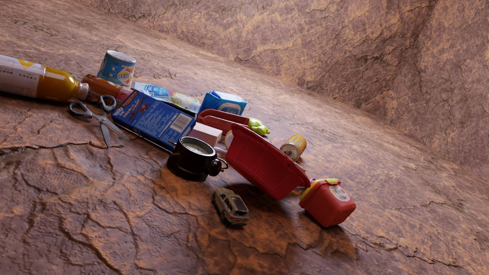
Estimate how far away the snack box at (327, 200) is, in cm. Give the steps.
Edge pixels: (310, 183), (346, 218)
Physical size: about 10.0 cm
Size in the image = sqrt((346 - 310)^2 + (218 - 183)^2) = 50 px
Focal length: about 350 px
Depth = focal length * physical size / size in the image = 350 * 10.0 / 50 = 70.0 cm
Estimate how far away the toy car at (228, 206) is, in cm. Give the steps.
Edge pixels: (221, 187), (240, 225)
Physical size: about 7.0 cm
Size in the image = sqrt((240 - 221)^2 + (225 - 187)^2) = 42 px
Depth = focal length * physical size / size in the image = 350 * 7.0 / 42 = 58.3 cm
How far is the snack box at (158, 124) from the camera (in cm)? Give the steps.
Edge pixels: (122, 101), (186, 135)
Physical size: about 15.5 cm
Size in the image = sqrt((186 - 122)^2 + (135 - 101)^2) = 72 px
Depth = focal length * physical size / size in the image = 350 * 15.5 / 72 = 75.3 cm
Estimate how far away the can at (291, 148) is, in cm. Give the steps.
Edge pixels: (303, 136), (286, 155)
Physical size: about 7.2 cm
Size in the image = sqrt((303 - 286)^2 + (155 - 136)^2) = 25 px
Depth = focal length * physical size / size in the image = 350 * 7.2 / 25 = 100.8 cm
